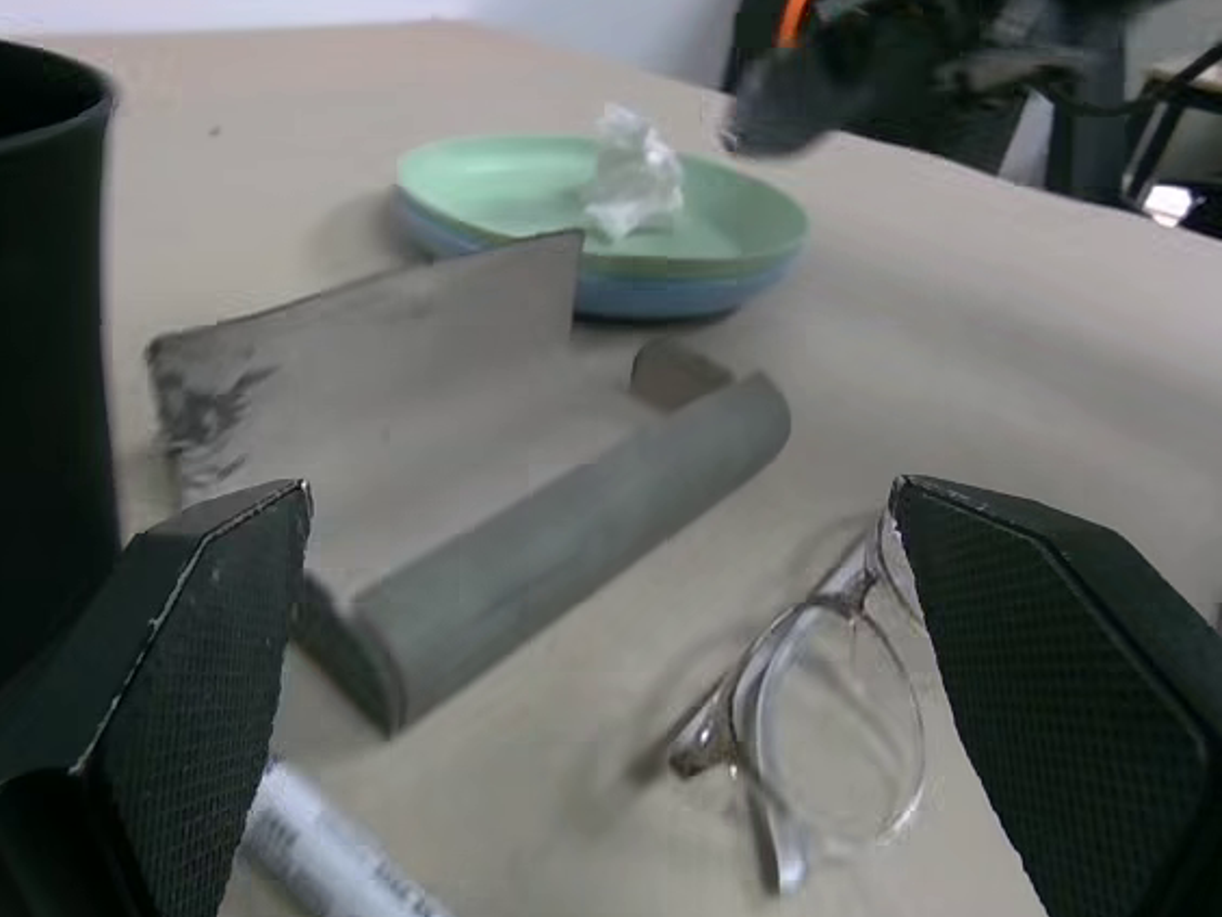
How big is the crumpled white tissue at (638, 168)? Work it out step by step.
Real size: about 5.1 cm
Edge pixels: (623, 239), (648, 125)
Size in the image = sqrt((648 - 623)^2 + (239 - 125)^2) = 117 px
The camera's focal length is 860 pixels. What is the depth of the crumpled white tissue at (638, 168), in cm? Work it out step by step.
Distance = focal length * real size / size in the image = 860 * 5.1 / 117 = 37.5 cm
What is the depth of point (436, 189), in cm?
41.4
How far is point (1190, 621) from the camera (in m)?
0.065
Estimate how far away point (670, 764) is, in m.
0.170
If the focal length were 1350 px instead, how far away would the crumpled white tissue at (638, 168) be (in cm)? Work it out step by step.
Distance = focal length * real size / size in the image = 1350 * 5.1 / 117 = 58.8 cm
